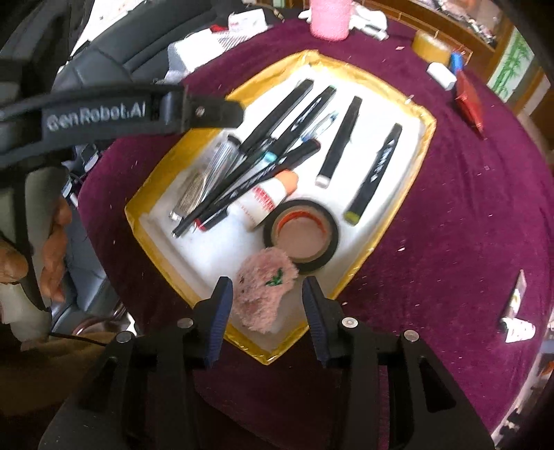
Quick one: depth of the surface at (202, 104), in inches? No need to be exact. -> about 4 in
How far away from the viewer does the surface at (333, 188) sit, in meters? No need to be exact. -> about 0.18 m
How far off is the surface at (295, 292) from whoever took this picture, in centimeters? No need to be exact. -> about 16 cm
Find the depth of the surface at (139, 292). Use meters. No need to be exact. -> about 0.18 m
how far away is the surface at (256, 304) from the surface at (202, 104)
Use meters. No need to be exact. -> about 0.12 m
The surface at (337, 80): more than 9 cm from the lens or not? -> yes
